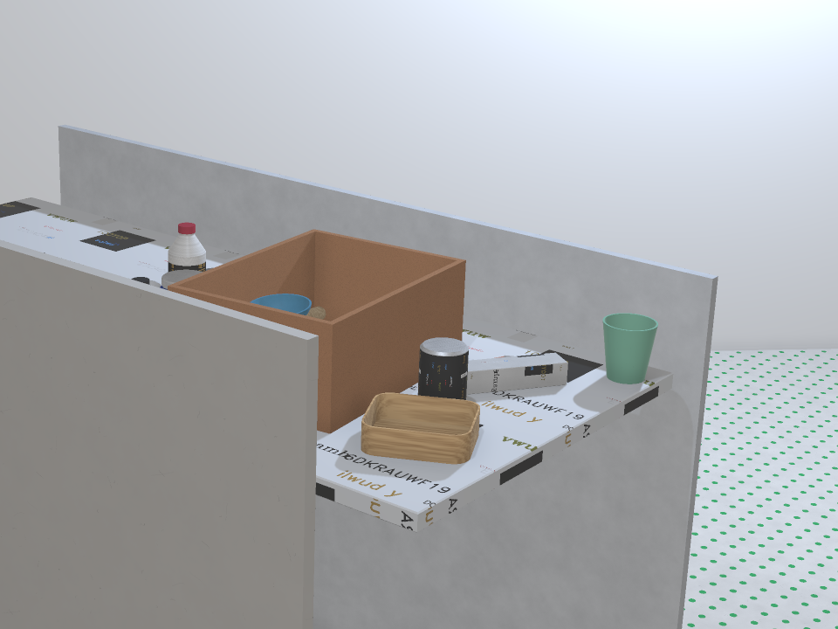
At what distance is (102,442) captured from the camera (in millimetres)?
2111

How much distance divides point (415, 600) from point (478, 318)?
64.3cm

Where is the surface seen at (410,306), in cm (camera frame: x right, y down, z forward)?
(-1.3, -1.3, 251.4)

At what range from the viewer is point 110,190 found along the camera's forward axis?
11.616 ft

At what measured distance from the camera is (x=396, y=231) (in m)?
3.079

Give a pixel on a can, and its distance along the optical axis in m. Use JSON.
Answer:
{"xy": [443, 368], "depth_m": 2.407}

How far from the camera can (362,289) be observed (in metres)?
2.757

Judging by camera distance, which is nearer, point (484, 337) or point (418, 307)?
point (418, 307)

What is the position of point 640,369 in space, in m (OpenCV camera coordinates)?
(0.357, 0.088, 2.608)

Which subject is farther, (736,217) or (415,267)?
(736,217)

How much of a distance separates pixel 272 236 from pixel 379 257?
0.605 meters

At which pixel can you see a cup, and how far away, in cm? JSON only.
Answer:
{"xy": [628, 346], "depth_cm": 258.5}

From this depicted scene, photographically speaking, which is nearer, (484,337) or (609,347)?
(609,347)

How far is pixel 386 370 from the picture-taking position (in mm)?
2486

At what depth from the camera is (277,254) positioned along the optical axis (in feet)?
8.813

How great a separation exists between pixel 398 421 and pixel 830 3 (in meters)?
3.044

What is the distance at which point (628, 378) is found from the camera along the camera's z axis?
2.611 metres

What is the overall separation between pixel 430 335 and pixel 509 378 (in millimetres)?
145

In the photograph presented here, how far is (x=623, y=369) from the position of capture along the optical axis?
8.545ft
